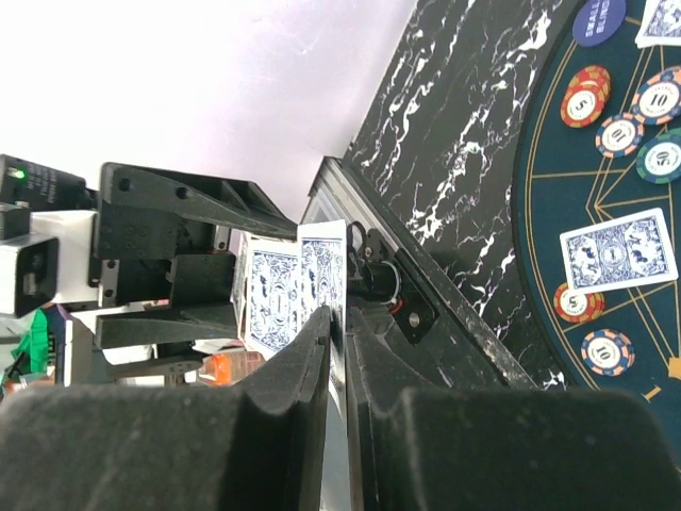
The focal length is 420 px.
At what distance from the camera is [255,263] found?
248mm

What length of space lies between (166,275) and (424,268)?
38.5 centimetres

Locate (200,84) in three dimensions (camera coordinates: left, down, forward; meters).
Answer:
(0.216, -0.269, 0.638)

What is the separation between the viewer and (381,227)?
0.69 m

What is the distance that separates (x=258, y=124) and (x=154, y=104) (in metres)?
0.17

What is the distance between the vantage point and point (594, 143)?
15.84 inches

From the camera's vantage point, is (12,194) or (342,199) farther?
(342,199)

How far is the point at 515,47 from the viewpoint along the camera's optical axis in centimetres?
48.2

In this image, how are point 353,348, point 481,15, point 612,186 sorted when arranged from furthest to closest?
point 481,15, point 612,186, point 353,348

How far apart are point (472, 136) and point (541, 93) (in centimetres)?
9.7

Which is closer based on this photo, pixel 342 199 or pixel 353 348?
pixel 353 348

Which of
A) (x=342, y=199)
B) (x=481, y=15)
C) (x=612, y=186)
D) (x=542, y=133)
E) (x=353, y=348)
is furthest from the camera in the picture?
(x=342, y=199)

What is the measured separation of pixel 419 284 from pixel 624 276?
0.28 metres

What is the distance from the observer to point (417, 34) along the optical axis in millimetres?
623

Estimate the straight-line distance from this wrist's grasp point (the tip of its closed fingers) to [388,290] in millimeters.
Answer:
472

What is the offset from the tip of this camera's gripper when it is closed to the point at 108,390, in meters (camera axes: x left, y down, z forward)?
(0.018, -0.009, -0.115)

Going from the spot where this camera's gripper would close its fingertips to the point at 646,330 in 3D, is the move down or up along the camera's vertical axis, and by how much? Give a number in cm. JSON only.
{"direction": "down", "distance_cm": 4.2}

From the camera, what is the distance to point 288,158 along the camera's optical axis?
0.79 metres

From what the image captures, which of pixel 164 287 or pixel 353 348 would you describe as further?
pixel 164 287

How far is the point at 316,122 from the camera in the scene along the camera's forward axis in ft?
2.50

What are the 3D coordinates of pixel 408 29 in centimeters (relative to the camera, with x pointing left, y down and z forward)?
(-10.4, -35.7, 64.1)

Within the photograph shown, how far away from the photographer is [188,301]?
310 millimetres

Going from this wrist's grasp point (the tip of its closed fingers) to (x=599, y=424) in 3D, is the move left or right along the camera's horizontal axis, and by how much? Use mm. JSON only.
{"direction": "right", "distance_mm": 22}

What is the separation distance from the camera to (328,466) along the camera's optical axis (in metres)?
0.80

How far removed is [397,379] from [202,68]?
66.2 cm

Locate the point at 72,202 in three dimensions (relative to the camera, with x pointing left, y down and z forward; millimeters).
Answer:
(196, -42, 301)
